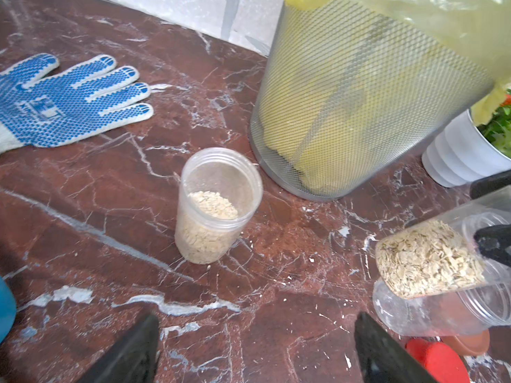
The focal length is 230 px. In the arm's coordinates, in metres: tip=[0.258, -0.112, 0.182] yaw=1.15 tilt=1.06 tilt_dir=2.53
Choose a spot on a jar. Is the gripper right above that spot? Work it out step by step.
Jar: at (462, 312)
Going straight down, the gripper lands at: (202, 340)
Gap right in the picture ≈ 0.224 m
Gap up in the picture ≈ 0.020 m
Picture right, in the arm's axes = (cos(yaw), sin(yaw)) = (cos(1.15), sin(1.15)) = (0.408, 0.913)
Picture up, in the arm's axes = (-sin(yaw), cos(yaw)) = (-0.913, 0.408)
Move = gap right × picture right + gap up × picture up = 0.224 × (0.408, 0.913) + 0.020 × (-0.913, 0.408) = (0.073, 0.213) m
Goal = tip + move = (0.258, -0.112) + (0.073, 0.213) = (0.331, 0.101) m
Length of the move = √(0.073² + 0.213²) = 0.225 m
Lined up (within 0.02 m)? 0.225 ≥ 0.02, so no
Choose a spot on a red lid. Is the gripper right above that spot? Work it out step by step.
Red lid: at (436, 357)
Going straight down, the gripper lands at: (202, 340)
Gap right in the picture ≈ 0.274 m
Gap up in the picture ≈ -0.014 m
Picture right, in the arm's axes = (cos(yaw), sin(yaw)) = (cos(1.15), sin(1.15)) = (0.408, 0.913)
Picture up, in the arm's axes = (-sin(yaw), cos(yaw)) = (-0.913, 0.408)
Move = gap right × picture right + gap up × picture up = 0.274 × (0.408, 0.913) + (-0.014) × (-0.913, 0.408) = (0.125, 0.244) m
Goal = tip + move = (0.258, -0.112) + (0.125, 0.244) = (0.383, 0.132) m
Length of the move = √(0.125² + 0.244²) = 0.274 m
Lined up (within 0.02 m)? 0.274 ≥ 0.02, so no
